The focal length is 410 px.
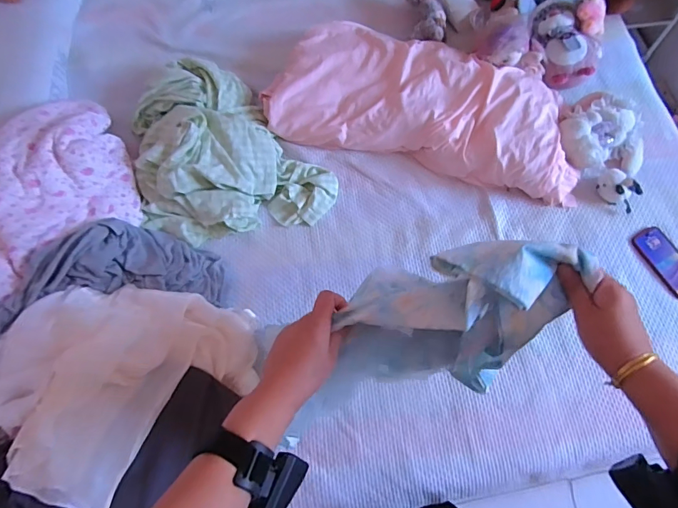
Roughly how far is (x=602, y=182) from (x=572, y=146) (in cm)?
11.6

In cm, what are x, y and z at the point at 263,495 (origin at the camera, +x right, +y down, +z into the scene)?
(-6.5, 21.9, 41.4)

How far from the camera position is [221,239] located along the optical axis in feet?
3.470

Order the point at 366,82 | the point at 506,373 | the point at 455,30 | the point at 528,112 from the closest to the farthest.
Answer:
the point at 506,373 → the point at 528,112 → the point at 366,82 → the point at 455,30

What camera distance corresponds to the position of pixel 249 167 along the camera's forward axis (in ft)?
3.297

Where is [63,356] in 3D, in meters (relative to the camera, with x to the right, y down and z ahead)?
(-0.484, 0.177, 0.837)

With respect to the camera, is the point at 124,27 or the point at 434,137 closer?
the point at 434,137

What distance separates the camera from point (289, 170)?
1055mm

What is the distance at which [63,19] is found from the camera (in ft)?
4.062

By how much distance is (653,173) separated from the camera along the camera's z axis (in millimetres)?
982

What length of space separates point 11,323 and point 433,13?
123.8 centimetres

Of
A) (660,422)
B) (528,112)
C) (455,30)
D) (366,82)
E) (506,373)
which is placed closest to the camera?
(660,422)

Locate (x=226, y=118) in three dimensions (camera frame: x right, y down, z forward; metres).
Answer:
(-0.268, -0.336, 1.022)

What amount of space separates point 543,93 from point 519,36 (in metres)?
0.158

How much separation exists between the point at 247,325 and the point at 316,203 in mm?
323

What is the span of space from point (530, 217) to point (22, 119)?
1.204 m

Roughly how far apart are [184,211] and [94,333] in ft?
1.048

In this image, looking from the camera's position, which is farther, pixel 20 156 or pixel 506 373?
pixel 20 156

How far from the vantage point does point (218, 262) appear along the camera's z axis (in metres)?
1.014

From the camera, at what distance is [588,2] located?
1.032m

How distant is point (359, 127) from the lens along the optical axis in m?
1.023

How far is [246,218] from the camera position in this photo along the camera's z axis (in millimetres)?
1007
